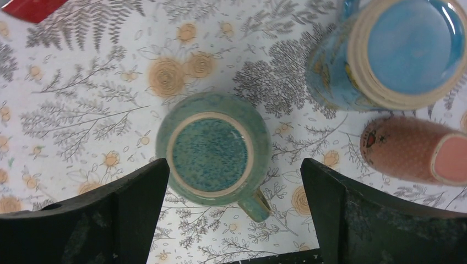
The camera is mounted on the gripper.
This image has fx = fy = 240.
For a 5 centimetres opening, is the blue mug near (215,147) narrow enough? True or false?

false

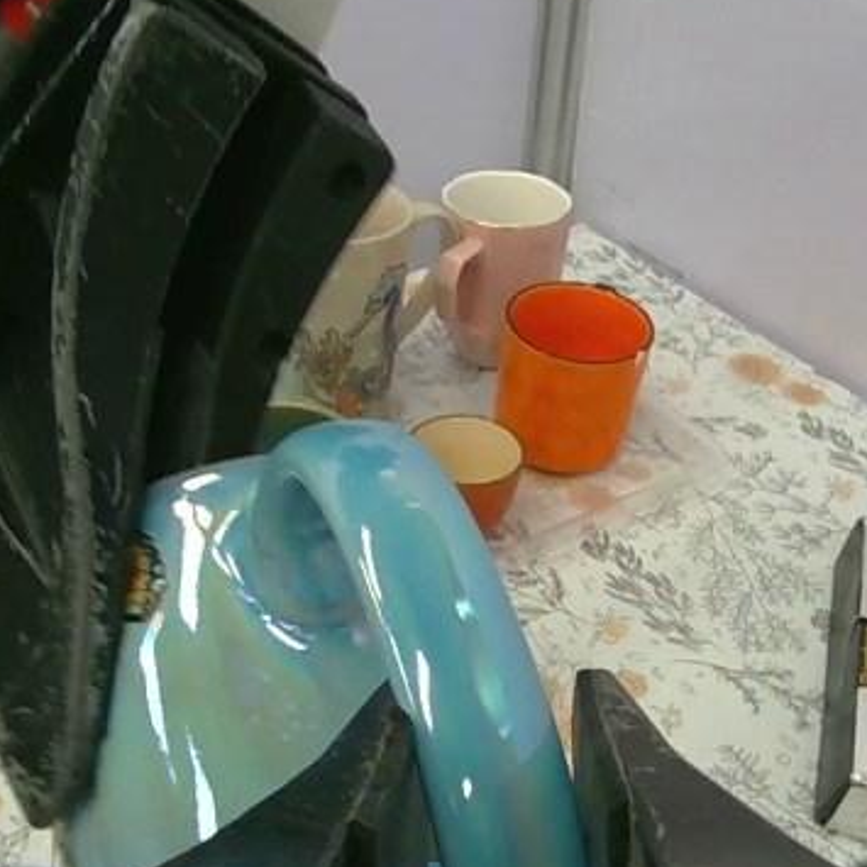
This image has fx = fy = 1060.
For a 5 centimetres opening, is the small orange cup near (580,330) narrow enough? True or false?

false

